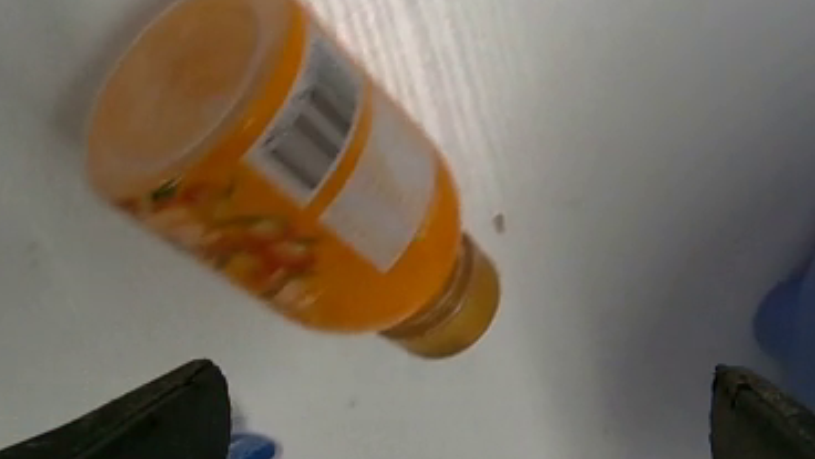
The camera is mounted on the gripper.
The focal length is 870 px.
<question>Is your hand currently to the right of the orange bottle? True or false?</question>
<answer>true</answer>
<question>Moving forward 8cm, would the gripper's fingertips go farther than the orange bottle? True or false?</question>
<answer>true</answer>
